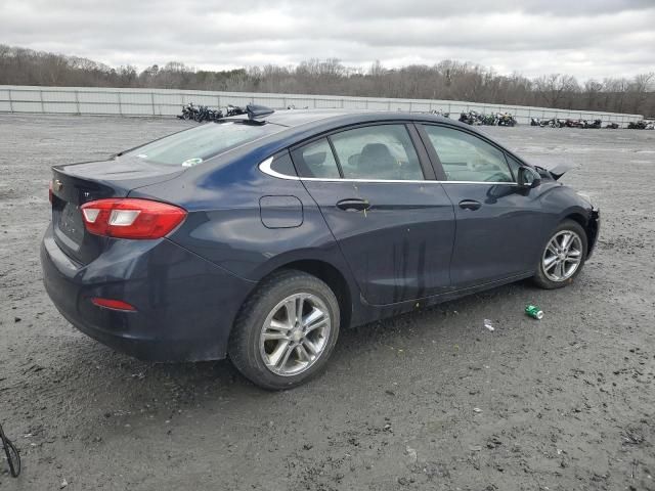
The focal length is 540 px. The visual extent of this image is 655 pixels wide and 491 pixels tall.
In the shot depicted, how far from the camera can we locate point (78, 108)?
4112cm

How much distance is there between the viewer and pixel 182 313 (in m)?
2.86

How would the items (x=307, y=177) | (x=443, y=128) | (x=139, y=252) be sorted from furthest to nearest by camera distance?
(x=443, y=128)
(x=307, y=177)
(x=139, y=252)

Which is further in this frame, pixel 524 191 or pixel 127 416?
pixel 524 191

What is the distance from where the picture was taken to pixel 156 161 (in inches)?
137

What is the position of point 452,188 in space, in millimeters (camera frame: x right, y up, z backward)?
(930, 421, -3996)

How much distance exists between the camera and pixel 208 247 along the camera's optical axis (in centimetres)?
286

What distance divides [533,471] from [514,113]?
59.1 meters

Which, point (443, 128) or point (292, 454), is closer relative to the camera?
point (292, 454)

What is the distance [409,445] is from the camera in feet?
9.25

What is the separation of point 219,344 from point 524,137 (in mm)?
31985

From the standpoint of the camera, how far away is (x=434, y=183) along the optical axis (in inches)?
153

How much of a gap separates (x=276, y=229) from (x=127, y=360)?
151 centimetres

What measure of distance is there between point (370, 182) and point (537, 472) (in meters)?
1.93

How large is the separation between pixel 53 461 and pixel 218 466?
2.66 ft

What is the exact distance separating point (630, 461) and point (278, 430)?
182cm

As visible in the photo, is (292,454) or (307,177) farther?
(307,177)

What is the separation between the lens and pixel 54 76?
242 feet

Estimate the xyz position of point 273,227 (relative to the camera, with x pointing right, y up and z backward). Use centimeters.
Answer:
(-31, 10, -306)

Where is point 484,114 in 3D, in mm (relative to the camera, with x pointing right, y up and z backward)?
(15445, 12929, -52969)

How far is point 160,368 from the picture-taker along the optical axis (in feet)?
11.7

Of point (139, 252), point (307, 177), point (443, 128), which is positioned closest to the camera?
point (139, 252)

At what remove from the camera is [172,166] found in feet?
10.6
